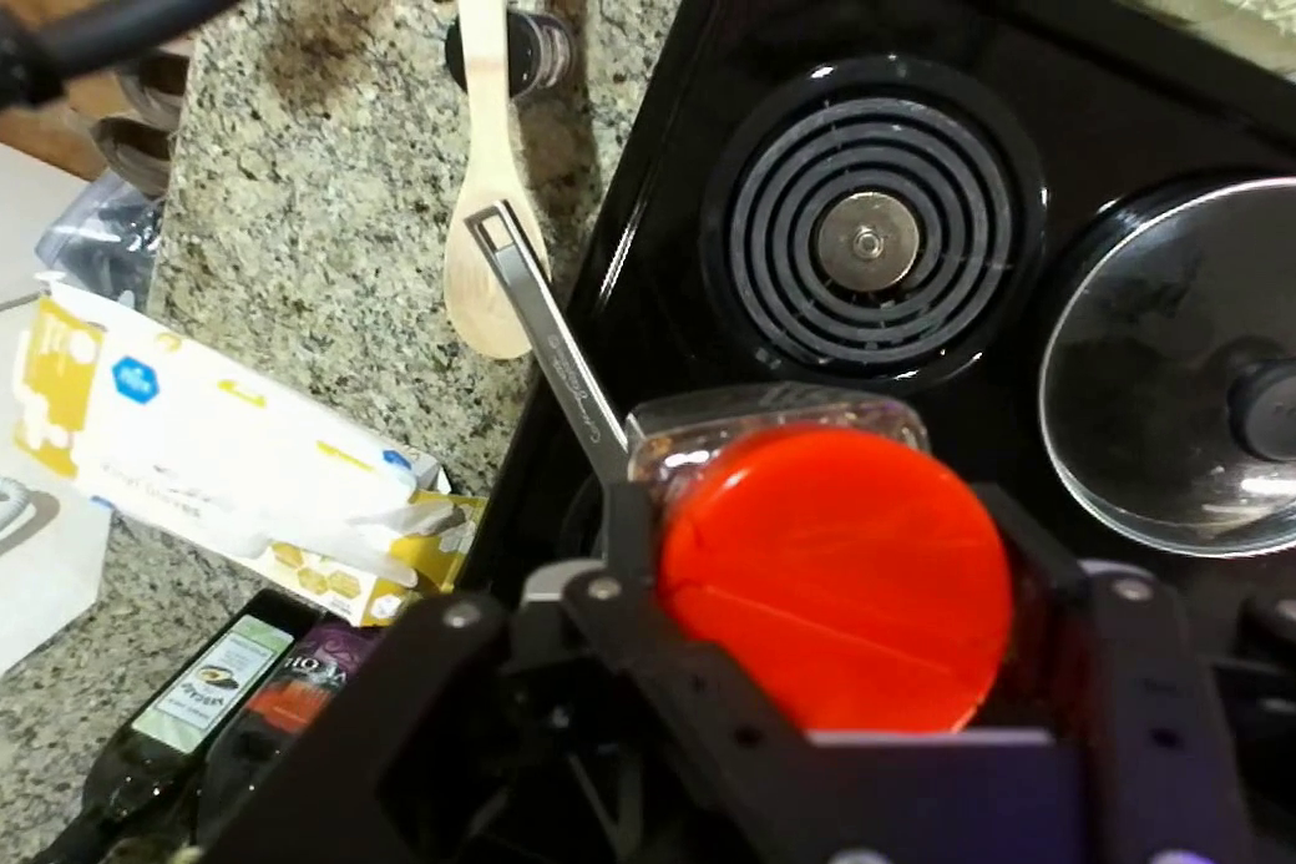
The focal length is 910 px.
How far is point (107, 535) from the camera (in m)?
0.731
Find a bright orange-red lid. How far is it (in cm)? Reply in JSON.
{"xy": [834, 569], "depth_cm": 13.7}
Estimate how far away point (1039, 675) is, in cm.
13.4
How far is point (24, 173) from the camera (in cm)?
143.7
